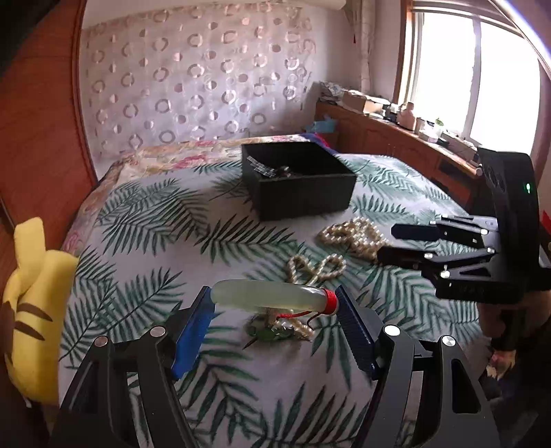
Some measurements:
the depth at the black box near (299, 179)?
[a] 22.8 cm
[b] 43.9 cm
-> [a]
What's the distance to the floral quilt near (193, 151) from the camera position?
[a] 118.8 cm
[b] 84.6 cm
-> [a]
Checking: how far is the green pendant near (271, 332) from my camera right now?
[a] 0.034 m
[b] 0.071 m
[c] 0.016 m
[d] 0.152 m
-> [d]
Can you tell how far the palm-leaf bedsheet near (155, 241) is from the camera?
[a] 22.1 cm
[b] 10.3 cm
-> [a]
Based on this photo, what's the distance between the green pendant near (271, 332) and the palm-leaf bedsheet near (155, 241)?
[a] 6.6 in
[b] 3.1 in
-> [a]
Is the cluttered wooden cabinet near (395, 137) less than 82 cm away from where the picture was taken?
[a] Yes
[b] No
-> [b]
